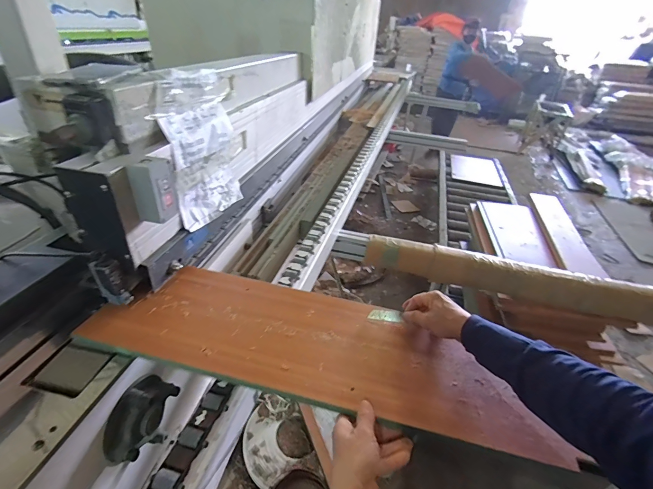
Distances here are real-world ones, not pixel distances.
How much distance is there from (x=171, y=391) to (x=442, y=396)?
455mm

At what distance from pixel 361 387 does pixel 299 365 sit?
0.094 meters

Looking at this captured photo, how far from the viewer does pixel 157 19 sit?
4.157 ft

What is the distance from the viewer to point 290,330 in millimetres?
542

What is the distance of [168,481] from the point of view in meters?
0.374

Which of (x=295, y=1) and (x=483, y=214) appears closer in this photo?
(x=295, y=1)

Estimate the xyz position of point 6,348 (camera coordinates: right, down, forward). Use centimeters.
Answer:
(-48.7, 15.9, 51.8)

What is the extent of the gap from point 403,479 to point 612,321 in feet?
2.717

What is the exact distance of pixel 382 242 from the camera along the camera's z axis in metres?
0.988

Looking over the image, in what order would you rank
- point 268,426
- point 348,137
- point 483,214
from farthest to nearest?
point 348,137, point 483,214, point 268,426

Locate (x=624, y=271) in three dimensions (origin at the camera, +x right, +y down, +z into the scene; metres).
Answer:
(1.938, 0.177, 2.139)

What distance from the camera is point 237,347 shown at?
51.0cm

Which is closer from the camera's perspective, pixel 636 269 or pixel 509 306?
pixel 509 306

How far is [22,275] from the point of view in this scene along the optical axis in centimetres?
52.6

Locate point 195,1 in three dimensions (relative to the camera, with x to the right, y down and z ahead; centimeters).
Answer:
(-46.2, -86.1, 121.1)

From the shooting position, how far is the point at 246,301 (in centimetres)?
59.3

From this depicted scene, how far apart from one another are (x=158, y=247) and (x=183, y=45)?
1.085 metres

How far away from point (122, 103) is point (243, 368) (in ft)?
1.376

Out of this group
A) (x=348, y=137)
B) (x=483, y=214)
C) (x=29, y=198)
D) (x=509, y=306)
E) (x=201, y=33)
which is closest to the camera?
(x=29, y=198)

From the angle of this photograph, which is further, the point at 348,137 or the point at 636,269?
the point at 636,269

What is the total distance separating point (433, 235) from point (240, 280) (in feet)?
6.200

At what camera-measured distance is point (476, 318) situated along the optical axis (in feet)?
1.552

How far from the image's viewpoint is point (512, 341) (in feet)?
1.414
